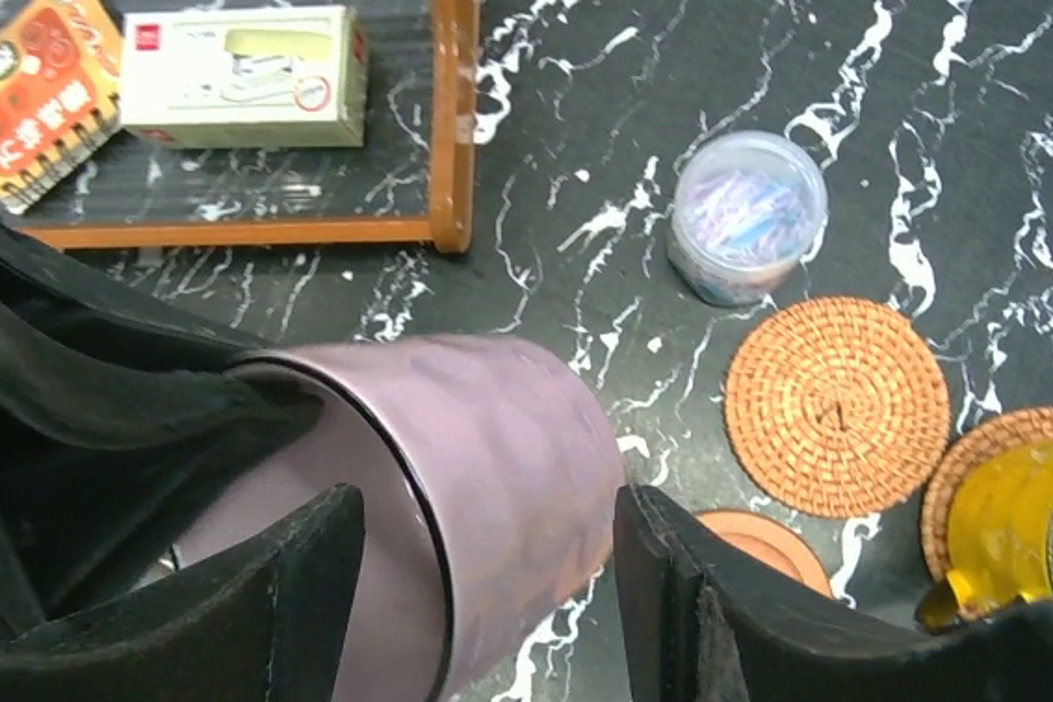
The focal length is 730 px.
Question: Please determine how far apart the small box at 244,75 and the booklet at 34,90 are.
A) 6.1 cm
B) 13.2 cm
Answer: B)

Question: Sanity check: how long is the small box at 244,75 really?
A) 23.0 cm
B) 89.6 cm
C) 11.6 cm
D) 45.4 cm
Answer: C)

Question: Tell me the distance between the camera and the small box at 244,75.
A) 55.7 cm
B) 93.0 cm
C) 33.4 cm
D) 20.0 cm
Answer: C)

